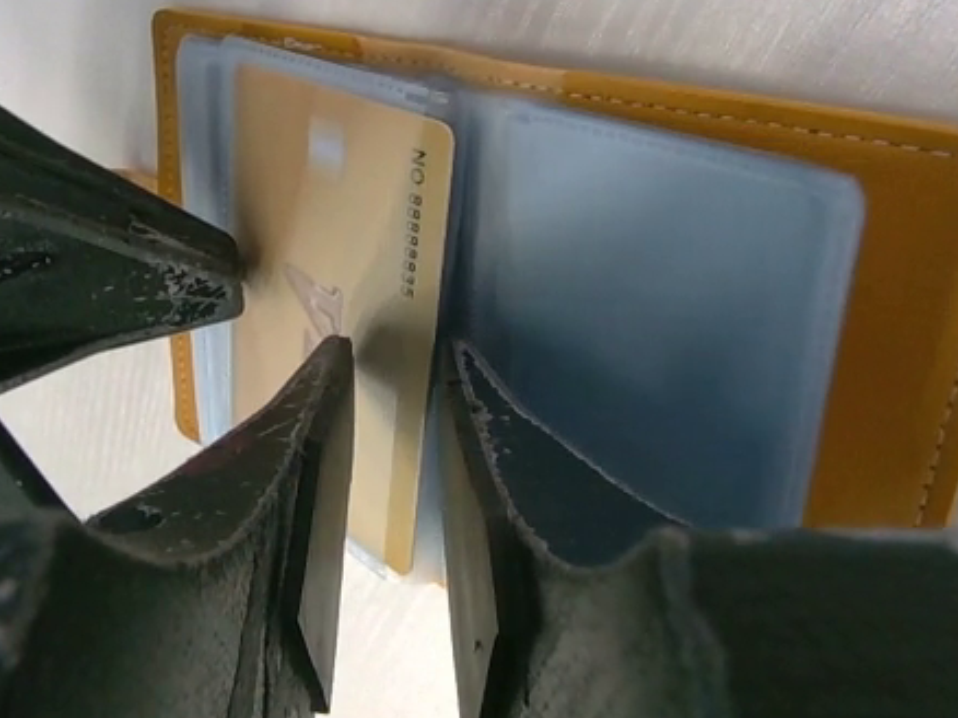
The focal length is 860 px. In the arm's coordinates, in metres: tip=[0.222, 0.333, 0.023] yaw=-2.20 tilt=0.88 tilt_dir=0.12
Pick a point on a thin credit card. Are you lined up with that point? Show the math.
Thin credit card: at (342, 176)
Going straight down, the gripper lands at: (396, 353)
Gap right in the image ≈ -0.012 m
Gap up in the image ≈ 0.030 m
Image right, in the arm's axes = (cos(yaw), sin(yaw)) = (cos(-2.20), sin(-2.20)) = (-0.589, -0.808)
Image up, in the arm's axes = (-sin(yaw), cos(yaw)) = (0.808, -0.589)
Move = gap right × image right + gap up × image up = -0.012 × (-0.589, -0.808) + 0.030 × (0.808, -0.589) = (0.031, -0.008) m
New position = tip + move = (0.222, 0.333) + (0.031, -0.008) = (0.253, 0.325) m
Distance to move = √(0.031² + (-0.008)²) = 0.032 m
Lined up (within 0.02 m)? 0.032 ≥ 0.02, so no
